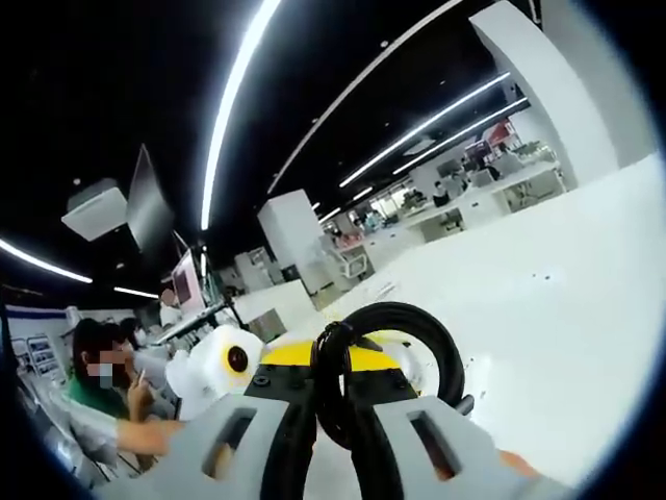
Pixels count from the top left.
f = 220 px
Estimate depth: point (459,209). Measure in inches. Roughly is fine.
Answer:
78 in.
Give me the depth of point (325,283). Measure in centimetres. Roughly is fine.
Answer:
461 cm.
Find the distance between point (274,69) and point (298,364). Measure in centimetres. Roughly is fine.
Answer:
266 cm.
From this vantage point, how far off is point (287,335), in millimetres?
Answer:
633 mm.
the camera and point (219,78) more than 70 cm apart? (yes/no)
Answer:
Yes.
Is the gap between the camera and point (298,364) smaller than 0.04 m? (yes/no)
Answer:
No.
